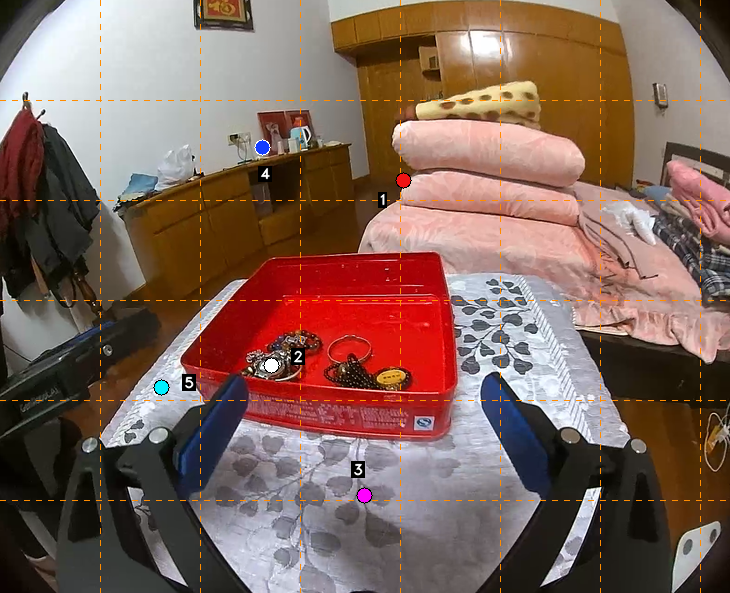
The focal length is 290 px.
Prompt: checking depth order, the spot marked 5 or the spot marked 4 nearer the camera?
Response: spot marked 5

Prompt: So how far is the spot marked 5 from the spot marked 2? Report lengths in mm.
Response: 167

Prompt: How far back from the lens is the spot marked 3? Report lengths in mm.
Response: 177

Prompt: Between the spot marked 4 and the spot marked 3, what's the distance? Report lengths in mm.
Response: 2680

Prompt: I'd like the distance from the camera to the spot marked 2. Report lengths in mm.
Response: 277

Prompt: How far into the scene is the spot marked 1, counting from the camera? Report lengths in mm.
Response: 3738

